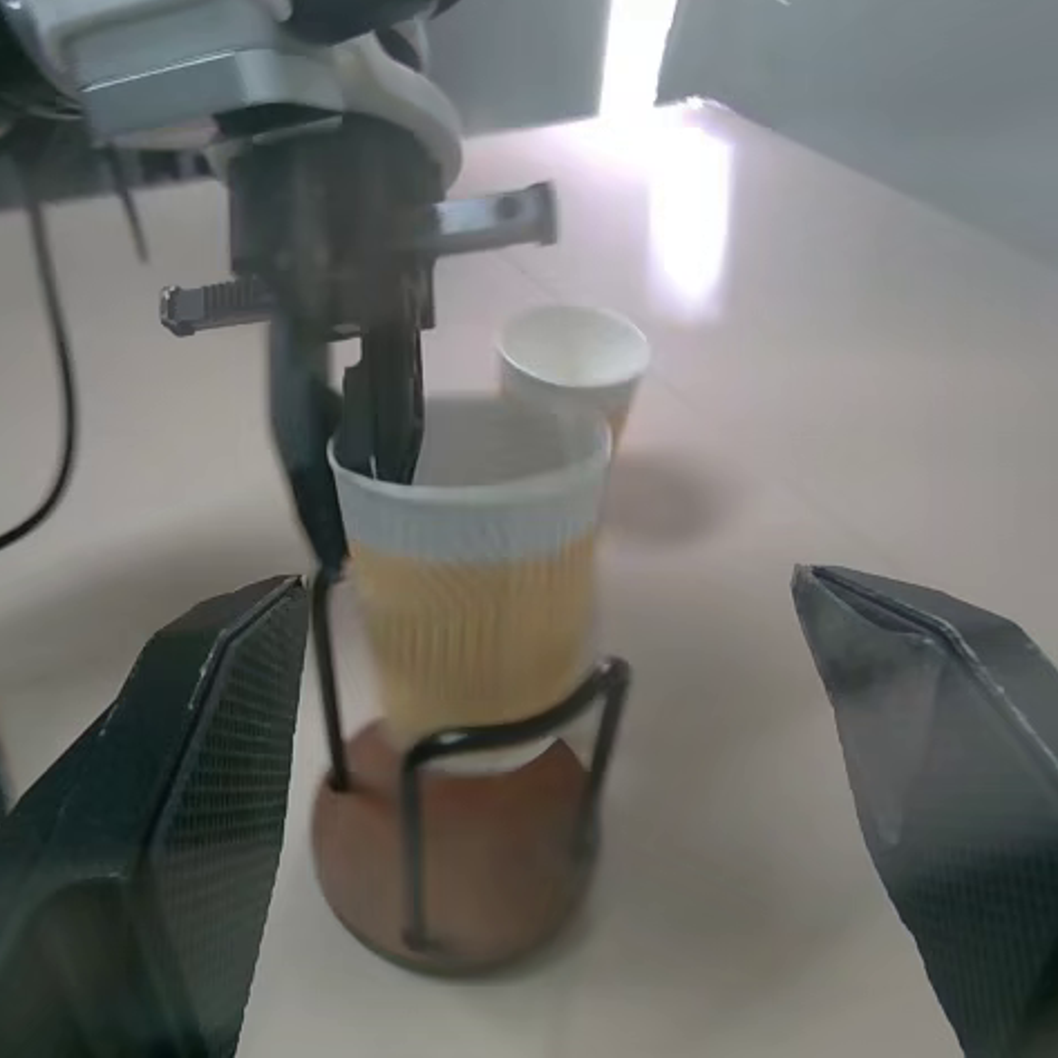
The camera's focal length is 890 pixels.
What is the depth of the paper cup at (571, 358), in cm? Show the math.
Actual size ≈ 6.5 cm
Edges: (506, 330), (637, 387)
Size in pixels = √((637 − 506)² + (387 − 330)²) = 143 px
Distance = focal length × actual size ÷ size in pixels = 890 × 6.5 ÷ 143 = 40.5 cm
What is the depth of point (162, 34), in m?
0.160
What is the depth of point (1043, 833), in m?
0.062
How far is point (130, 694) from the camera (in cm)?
7.2
